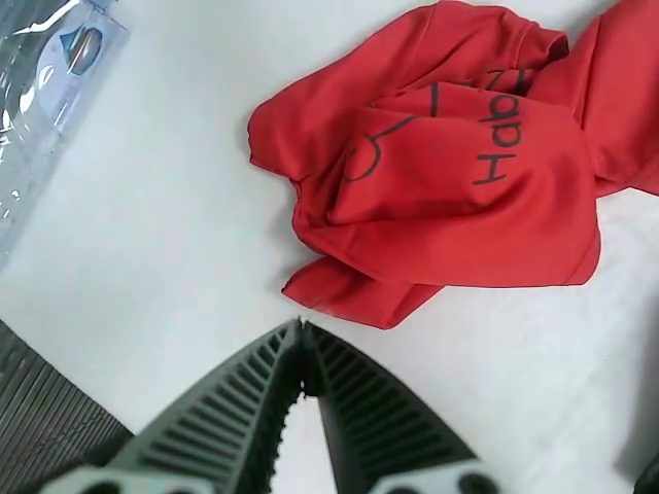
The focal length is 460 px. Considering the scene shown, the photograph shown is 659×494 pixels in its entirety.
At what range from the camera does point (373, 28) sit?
0.269 m

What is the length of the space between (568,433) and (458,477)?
8.50 inches

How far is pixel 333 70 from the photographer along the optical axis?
0.855 feet

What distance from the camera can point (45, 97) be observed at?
11.52 inches

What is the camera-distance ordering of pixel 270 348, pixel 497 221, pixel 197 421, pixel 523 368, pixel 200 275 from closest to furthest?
pixel 197 421 → pixel 270 348 → pixel 497 221 → pixel 523 368 → pixel 200 275

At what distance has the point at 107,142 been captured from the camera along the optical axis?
0.994ft

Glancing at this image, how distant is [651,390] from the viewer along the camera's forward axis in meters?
0.243

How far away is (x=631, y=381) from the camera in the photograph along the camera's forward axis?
245mm

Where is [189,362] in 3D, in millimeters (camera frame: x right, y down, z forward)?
(-89, 73, 294)

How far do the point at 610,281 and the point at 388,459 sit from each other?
21.5 centimetres

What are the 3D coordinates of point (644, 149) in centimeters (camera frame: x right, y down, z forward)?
(15.0, -4.6, 22.3)

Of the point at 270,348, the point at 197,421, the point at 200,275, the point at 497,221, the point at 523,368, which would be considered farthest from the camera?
the point at 200,275

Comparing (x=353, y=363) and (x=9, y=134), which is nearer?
(x=353, y=363)

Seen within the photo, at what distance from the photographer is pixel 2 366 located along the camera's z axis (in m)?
1.135

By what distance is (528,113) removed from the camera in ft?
0.678

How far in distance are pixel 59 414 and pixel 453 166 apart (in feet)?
3.995

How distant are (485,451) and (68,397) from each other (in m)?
1.125

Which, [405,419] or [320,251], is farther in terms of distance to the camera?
[320,251]

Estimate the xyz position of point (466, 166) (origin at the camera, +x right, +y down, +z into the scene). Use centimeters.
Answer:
(6.3, -3.7, 21.4)

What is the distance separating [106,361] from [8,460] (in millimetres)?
1155

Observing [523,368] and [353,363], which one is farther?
[523,368]

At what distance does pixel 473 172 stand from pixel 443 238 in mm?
34

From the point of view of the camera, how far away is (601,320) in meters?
0.247
